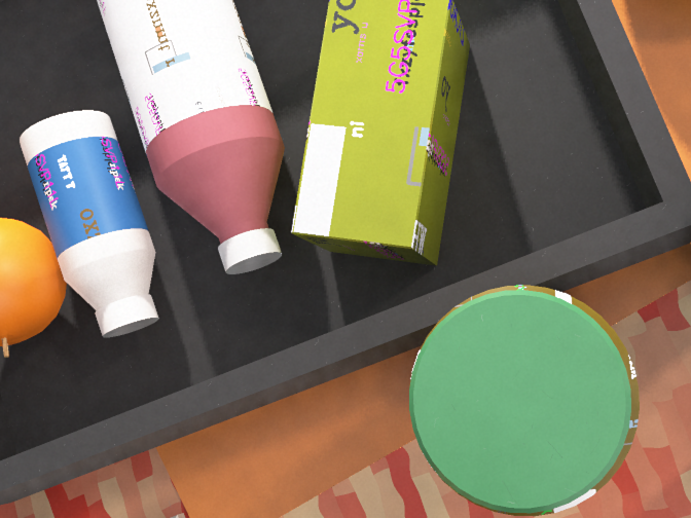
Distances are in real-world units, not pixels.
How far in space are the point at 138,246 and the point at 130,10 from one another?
12.0 centimetres

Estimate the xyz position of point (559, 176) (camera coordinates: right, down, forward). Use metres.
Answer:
(0.111, -0.043, 0.497)

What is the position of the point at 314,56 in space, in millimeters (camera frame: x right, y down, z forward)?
(-17, -113, 540)

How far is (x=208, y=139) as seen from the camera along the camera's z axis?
0.475m

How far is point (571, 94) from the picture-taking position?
50.1 centimetres

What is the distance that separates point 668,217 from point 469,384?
129 millimetres

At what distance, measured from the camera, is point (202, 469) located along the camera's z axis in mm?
530

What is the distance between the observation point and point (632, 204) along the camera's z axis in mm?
486

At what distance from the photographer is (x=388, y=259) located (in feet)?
1.689

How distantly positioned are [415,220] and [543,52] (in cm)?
13.3

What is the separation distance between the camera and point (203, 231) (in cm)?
54.4

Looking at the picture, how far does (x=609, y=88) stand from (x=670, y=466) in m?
0.188

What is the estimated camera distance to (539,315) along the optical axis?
348 millimetres

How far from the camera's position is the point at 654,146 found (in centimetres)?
41.6

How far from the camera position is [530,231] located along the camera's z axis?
497 mm

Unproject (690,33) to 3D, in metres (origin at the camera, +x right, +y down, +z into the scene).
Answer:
(0.178, -0.117, 0.492)
